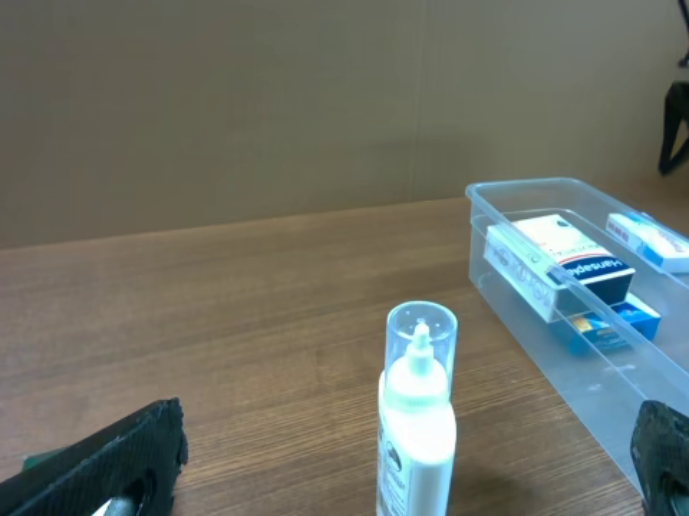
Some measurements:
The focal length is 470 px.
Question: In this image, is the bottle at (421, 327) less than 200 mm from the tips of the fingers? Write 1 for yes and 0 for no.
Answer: 1

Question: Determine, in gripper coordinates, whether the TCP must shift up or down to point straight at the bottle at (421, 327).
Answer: down

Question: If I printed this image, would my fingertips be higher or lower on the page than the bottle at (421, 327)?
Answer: lower

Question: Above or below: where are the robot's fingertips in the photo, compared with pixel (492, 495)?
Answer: above

